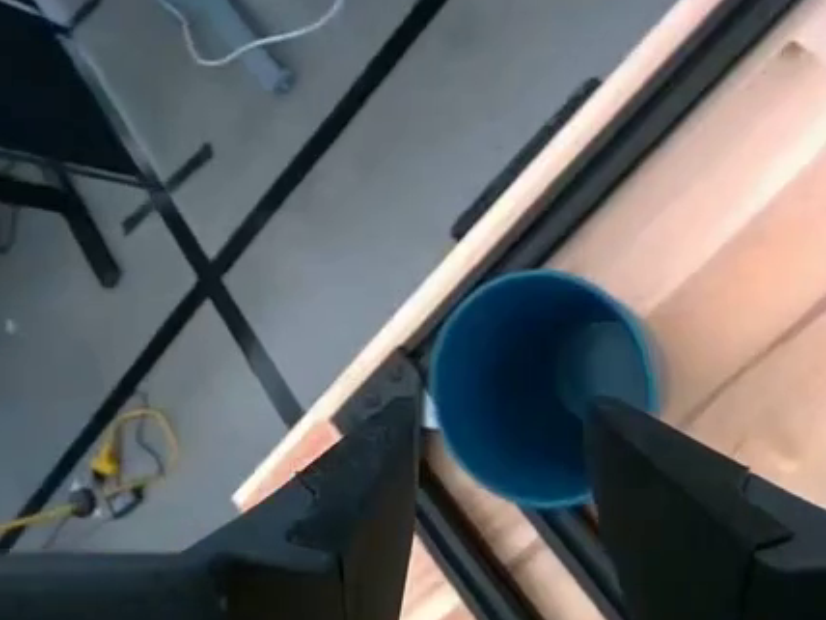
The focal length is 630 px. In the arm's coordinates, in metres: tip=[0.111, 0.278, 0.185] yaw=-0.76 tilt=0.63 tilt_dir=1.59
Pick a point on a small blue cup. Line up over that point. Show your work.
Small blue cup: pixel (541, 383)
Spot straight below the gripper: (670, 390)
Gap right in the image ≈ -0.055 m
Gap up in the image ≈ 0.003 m
Image right, in the arm's axes = (cos(yaw), sin(yaw)) = (cos(-0.76), sin(-0.76)) = (0.725, -0.689)
Image up, in the arm's axes = (-sin(yaw), cos(yaw)) = (0.689, 0.725)
Move = gap right × image right + gap up × image up = -0.055 × (0.725, -0.689) + 0.003 × (0.689, 0.725) = (-0.038, 0.040) m
Target = tip + move = (0.111, 0.278) + (-0.038, 0.040) = (0.073, 0.318) m
Length of the move = √((-0.038)² + 0.040²) = 0.055 m
Lined up before moving (within 0.02 m)? 0.055 ≥ 0.02, so no
